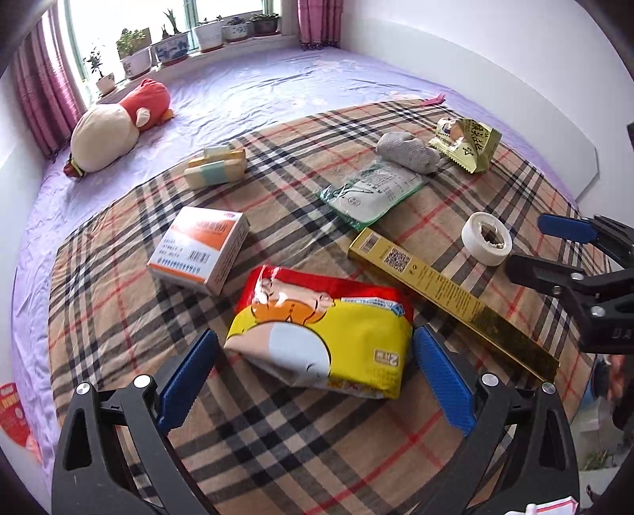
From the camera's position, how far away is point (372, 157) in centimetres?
19.7

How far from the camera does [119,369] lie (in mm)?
99

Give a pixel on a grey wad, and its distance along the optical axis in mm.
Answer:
[408,152], 170 mm

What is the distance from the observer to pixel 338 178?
180 mm

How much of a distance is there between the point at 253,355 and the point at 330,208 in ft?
0.347

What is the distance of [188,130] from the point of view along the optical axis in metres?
0.700

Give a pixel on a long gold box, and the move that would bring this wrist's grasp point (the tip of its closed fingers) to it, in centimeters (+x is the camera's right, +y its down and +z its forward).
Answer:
(447, 291), offset (6.9, -1.9, -1.8)

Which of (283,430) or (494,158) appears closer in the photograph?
(283,430)

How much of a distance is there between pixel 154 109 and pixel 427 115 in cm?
97.9

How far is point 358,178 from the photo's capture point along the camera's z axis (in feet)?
0.526

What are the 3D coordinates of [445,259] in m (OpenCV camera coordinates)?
(0.081, -0.001, 0.138)

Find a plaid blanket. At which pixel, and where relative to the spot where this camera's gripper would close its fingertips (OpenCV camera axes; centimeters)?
(119, 309), offset (-13.1, -0.2, -0.9)

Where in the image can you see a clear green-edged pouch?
[370,192]

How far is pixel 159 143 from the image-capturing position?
0.668 m

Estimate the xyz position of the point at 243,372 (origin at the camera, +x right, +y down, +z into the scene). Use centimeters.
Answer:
(-3.5, 5.4, 10.5)

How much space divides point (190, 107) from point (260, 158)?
98.2 cm

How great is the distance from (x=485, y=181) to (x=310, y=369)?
22.6 centimetres

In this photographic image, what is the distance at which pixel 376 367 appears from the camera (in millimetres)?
90

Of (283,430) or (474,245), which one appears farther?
(474,245)

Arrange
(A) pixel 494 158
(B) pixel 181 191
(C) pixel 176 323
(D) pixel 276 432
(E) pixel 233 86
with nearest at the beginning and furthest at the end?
(D) pixel 276 432 < (C) pixel 176 323 < (B) pixel 181 191 < (A) pixel 494 158 < (E) pixel 233 86

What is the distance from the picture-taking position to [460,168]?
192 mm
